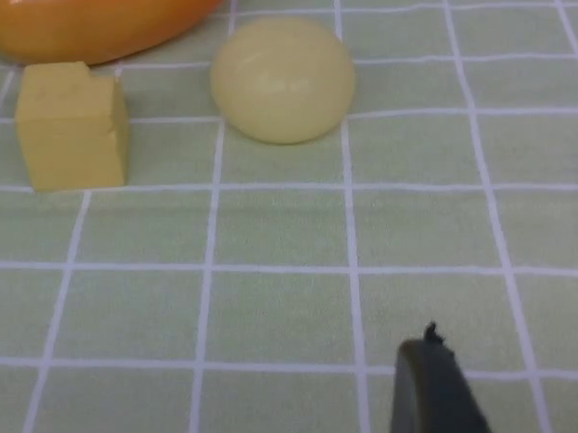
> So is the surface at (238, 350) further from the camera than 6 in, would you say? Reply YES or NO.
YES
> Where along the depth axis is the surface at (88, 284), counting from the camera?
11.5 in
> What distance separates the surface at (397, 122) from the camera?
13.7 in
